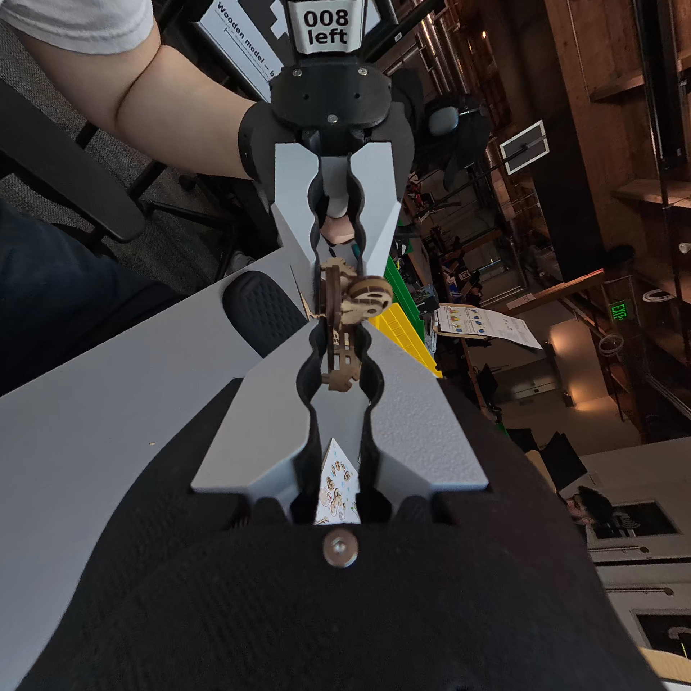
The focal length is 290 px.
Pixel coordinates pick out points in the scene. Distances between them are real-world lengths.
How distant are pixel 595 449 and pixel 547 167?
4.497m

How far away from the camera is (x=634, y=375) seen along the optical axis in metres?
4.839

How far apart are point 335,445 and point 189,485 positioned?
15.87 inches

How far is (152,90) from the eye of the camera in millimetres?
273

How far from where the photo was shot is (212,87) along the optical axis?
276mm

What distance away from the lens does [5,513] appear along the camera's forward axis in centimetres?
16.4

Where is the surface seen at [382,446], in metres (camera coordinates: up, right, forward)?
(-0.025, 0.009, 0.072)

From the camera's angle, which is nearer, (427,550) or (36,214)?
(427,550)

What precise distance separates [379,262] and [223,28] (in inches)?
26.31

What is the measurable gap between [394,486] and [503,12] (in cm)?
627.1

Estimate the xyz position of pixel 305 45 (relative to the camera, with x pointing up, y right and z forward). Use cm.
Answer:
(17.6, -2.4, 17.0)

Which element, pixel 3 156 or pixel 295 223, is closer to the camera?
pixel 295 223

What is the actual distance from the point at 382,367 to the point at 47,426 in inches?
9.19

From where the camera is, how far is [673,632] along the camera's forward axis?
2869 millimetres

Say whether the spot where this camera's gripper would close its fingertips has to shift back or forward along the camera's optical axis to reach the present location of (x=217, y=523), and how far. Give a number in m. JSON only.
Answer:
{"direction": "back", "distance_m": 0.096}

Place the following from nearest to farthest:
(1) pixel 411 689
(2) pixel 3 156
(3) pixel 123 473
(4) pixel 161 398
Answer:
1. (1) pixel 411 689
2. (3) pixel 123 473
3. (4) pixel 161 398
4. (2) pixel 3 156

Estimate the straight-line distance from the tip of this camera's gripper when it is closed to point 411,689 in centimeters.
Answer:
13.0

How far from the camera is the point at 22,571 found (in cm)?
16.1

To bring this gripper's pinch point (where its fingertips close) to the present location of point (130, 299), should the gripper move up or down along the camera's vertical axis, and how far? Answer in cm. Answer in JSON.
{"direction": "up", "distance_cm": 4.8}

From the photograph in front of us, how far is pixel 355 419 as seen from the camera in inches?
21.06

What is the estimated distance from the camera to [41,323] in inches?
12.26

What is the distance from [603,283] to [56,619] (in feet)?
20.777

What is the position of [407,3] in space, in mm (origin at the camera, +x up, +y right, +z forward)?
(3461, 628, 2930)

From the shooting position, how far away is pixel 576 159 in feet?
13.198

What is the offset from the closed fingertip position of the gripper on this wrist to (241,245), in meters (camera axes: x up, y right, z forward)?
(0.474, -0.507, 1.261)

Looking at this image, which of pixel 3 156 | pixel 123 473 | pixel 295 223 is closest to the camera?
pixel 295 223

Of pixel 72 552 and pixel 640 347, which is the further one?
pixel 640 347
